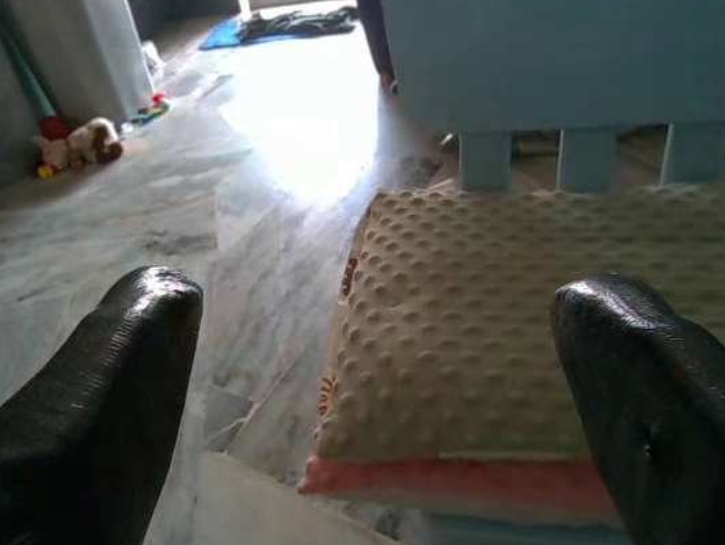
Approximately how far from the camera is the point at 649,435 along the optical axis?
0.073m

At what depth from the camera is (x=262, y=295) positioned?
1.088 meters

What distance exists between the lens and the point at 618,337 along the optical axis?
79 mm

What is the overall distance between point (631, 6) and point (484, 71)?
0.403ft

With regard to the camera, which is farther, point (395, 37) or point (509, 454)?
point (395, 37)

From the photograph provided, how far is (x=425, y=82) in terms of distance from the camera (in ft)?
1.649

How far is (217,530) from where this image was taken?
75.4cm

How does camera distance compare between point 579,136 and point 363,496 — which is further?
point 579,136

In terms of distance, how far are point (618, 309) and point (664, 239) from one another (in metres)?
0.407

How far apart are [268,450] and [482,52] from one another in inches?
24.83

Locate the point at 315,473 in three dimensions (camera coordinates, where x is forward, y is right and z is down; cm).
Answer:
(39.1, -3.3, 14.2)

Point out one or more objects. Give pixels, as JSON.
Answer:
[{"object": "pillow", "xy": [542, 324]}]

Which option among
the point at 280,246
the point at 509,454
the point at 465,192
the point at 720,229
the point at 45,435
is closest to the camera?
the point at 45,435

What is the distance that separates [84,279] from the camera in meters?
1.202

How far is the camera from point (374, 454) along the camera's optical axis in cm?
36.1

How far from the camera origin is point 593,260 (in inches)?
16.86

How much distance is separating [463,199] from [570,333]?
1.432ft

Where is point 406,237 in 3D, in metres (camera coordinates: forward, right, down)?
(0.484, 0.038, -0.031)
